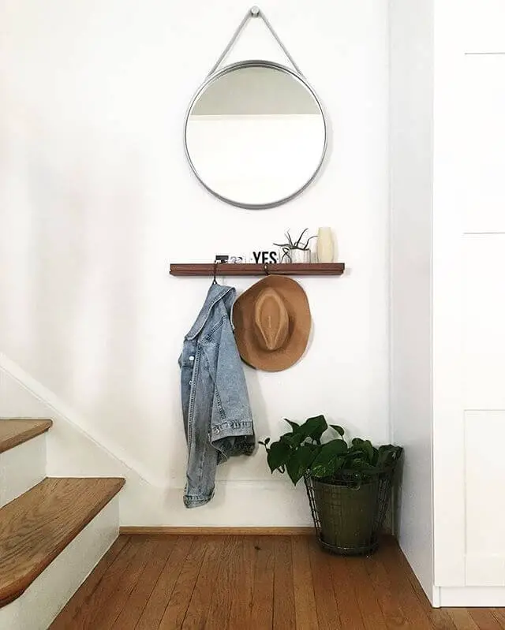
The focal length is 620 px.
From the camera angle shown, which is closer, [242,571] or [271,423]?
[242,571]

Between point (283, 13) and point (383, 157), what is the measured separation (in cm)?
66

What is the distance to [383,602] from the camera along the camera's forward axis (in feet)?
5.58

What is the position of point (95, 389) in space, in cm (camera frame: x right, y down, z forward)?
(-58, 28, 231)

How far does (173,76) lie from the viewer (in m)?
2.32

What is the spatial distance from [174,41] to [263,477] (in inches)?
65.1

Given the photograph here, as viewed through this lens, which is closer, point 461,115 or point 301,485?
point 461,115

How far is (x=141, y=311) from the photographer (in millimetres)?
2311

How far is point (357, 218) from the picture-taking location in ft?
7.54

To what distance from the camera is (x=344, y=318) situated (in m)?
2.29

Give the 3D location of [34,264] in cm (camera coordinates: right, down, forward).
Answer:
(-82, -19, 233)

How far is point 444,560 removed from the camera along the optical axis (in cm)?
167

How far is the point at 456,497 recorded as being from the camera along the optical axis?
1.68m

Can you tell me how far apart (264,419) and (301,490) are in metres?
0.29

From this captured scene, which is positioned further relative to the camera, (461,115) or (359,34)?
(359,34)

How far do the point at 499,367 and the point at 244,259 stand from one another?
99cm

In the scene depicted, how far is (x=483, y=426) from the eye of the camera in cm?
168

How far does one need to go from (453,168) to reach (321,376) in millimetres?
914

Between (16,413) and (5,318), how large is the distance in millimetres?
354

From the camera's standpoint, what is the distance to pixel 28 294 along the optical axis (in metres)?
2.32

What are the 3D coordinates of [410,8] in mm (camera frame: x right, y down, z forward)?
(504, -978, 1980)
